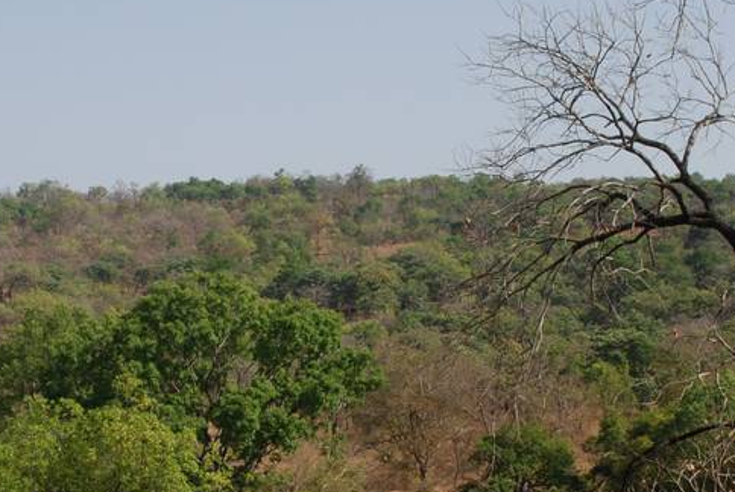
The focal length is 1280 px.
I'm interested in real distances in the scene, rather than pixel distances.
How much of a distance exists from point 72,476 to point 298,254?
62.3m

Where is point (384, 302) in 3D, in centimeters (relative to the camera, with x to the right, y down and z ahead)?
(81, 281, 6239)

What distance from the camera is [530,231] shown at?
716 centimetres

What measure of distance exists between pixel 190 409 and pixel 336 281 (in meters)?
31.4

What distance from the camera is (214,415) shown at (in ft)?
117

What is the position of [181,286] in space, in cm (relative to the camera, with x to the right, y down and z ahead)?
(-550, 120, 3765)

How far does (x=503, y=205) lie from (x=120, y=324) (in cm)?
3110

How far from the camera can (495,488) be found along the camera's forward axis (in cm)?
3485

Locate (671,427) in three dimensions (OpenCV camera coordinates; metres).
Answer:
(7.43, 4.46, 31.47)

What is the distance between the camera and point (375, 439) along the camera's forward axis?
4558 centimetres

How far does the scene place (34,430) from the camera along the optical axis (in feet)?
63.3

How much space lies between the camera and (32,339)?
134 ft

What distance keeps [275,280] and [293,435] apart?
35.6 meters

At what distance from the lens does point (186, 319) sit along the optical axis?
120ft

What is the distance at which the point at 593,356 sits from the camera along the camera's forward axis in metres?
47.2

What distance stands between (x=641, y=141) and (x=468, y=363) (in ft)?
122

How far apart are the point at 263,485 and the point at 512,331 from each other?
28.6 m

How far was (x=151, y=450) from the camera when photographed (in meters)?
17.8
